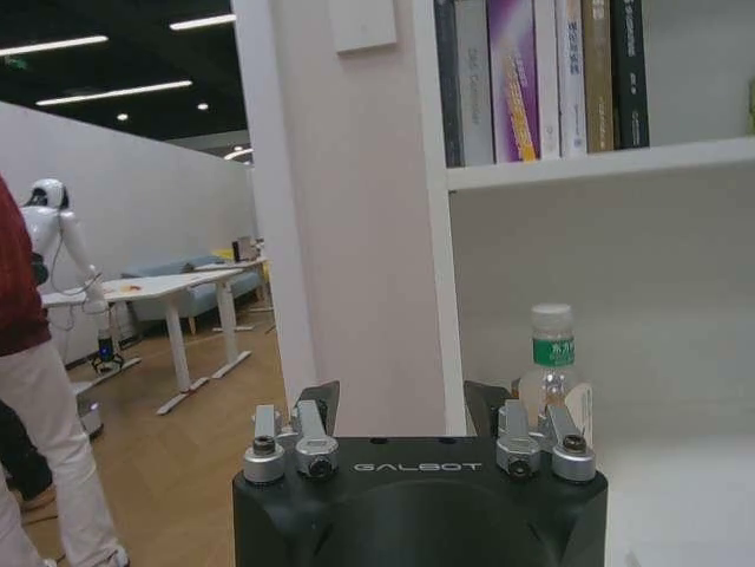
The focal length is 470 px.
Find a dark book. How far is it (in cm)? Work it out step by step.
Position in the image: (630, 77)
Endpoints: (613, 74), (645, 73)
Size in the image = sqrt((645 - 613)^2 + (74 - 73)^2) = 32 px
Physical size: about 2.8 cm
Distance from the camera = focal length * physical size / size in the image = 470 * 2.8 / 32 = 41.1 cm
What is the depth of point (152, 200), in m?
4.39
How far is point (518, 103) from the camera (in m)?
0.45
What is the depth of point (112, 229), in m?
3.93
